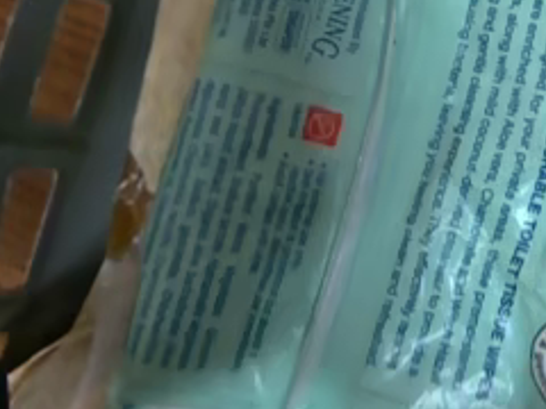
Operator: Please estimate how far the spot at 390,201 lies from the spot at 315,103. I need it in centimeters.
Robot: 1.7 centimeters
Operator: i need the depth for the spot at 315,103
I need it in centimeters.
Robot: I'd say 10.4 centimeters.
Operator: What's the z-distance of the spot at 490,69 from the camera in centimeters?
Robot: It's 9.8 centimeters away.
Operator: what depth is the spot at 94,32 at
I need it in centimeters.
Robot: 15.0 centimeters.
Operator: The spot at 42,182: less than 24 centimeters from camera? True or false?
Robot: True.
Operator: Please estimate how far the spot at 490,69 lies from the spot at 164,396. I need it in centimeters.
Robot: Roughly 6.4 centimeters.
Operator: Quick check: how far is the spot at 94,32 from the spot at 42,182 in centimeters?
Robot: Roughly 3.2 centimeters in a straight line.
